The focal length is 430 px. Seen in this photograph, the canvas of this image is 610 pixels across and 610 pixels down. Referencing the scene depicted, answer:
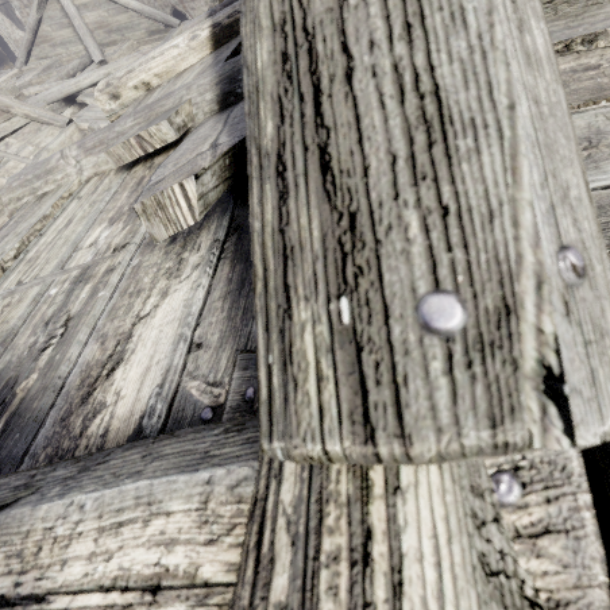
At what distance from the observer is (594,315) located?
1.22 feet

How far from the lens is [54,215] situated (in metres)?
2.52

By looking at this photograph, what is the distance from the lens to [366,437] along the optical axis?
0.37 m

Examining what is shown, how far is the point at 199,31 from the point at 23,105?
1184 cm

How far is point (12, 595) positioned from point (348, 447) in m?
0.65

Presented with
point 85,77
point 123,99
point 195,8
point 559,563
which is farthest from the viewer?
point 195,8

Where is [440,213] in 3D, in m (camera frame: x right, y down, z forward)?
(0.12, -0.08, 0.37)

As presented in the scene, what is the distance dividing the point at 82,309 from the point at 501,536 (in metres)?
1.47

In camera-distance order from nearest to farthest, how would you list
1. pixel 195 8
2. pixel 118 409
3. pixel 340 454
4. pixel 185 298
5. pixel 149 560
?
1. pixel 340 454
2. pixel 149 560
3. pixel 118 409
4. pixel 185 298
5. pixel 195 8

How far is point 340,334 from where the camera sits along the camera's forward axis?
15.7 inches

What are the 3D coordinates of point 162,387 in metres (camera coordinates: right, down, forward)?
(-0.33, 0.19, 1.08)

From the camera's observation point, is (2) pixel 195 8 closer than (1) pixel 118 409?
No

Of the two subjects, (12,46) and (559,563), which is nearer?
(559,563)

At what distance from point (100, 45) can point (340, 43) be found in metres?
24.7

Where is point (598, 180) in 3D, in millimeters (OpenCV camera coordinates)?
(765, -325, 1025)

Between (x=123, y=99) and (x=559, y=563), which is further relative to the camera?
(x=123, y=99)

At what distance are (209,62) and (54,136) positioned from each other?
1183 centimetres

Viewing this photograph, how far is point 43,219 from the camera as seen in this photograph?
8.05ft

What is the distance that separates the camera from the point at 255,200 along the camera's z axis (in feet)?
1.73

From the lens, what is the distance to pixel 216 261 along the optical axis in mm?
1349

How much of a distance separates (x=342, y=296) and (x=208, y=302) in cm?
87

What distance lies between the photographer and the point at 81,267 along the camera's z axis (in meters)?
1.80

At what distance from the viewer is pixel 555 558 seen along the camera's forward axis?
1.40ft
